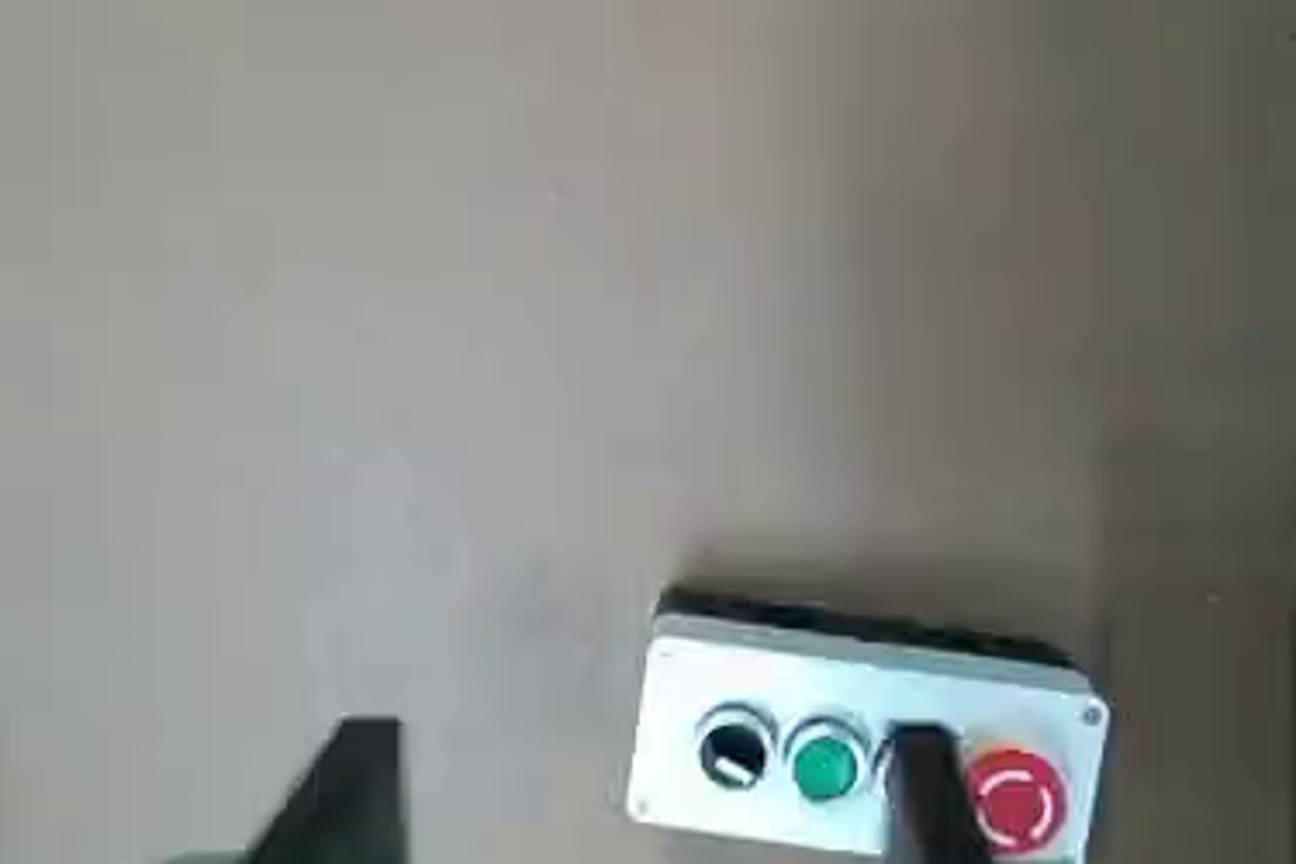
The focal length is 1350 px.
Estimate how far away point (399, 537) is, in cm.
54.7
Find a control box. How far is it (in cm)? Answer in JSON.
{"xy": [772, 706], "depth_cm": 48.5}
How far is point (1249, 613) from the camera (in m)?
0.551
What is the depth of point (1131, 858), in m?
0.560
